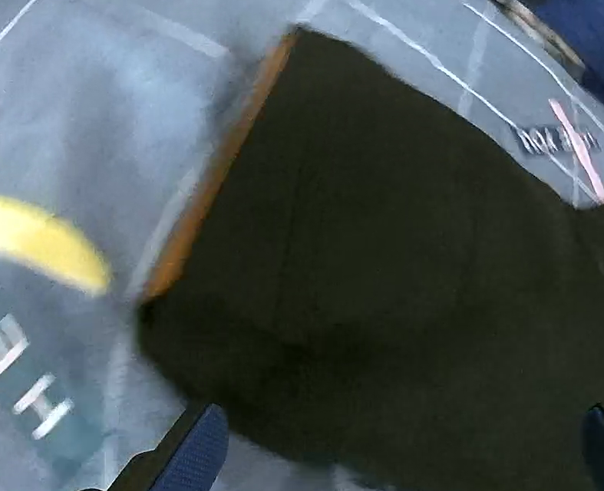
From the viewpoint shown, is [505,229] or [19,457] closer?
[19,457]

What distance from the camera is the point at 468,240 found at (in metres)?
0.211

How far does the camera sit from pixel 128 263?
169 millimetres

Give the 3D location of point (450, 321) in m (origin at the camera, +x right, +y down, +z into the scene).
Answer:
(0.064, 0.033, 0.196)

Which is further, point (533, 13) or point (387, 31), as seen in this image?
point (533, 13)

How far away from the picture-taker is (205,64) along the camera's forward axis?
8.50 inches

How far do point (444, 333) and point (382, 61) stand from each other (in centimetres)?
17.9

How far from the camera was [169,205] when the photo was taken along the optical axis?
0.605 ft

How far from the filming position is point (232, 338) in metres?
0.154

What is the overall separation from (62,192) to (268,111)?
0.086m

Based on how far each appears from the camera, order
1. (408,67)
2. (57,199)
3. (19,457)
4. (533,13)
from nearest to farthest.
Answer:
(19,457) < (57,199) < (408,67) < (533,13)

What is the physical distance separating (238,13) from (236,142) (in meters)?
0.111

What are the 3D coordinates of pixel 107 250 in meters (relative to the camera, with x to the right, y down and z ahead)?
(-0.073, 0.001, 0.166)

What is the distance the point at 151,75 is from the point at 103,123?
0.034 meters

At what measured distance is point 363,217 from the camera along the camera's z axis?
185 millimetres

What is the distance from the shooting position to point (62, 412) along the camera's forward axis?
0.139m

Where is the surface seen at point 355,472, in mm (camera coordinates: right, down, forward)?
(18, 90, 171)

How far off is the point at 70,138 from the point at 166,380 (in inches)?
4.04

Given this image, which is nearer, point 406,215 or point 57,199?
point 57,199

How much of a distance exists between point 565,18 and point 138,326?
1.524 feet

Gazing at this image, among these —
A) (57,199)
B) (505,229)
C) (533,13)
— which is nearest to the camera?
(57,199)

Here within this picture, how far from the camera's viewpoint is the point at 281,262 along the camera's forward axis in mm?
167

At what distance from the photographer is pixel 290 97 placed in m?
0.183
